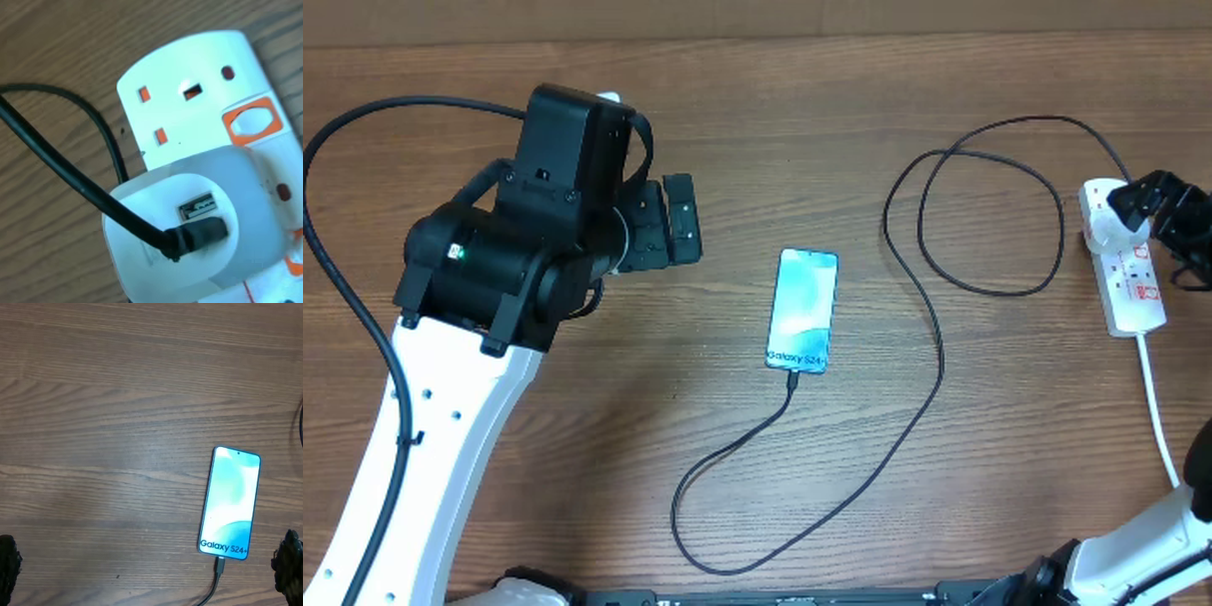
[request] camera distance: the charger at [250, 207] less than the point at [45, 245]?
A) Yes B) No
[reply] A) Yes
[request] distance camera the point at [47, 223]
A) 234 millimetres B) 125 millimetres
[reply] A) 234 millimetres
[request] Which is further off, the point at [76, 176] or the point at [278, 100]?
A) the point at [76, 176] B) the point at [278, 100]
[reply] B) the point at [278, 100]
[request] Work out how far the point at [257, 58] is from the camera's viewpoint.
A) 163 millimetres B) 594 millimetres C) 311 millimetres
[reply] A) 163 millimetres
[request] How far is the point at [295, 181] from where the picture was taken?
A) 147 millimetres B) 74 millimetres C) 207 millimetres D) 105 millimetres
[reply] A) 147 millimetres
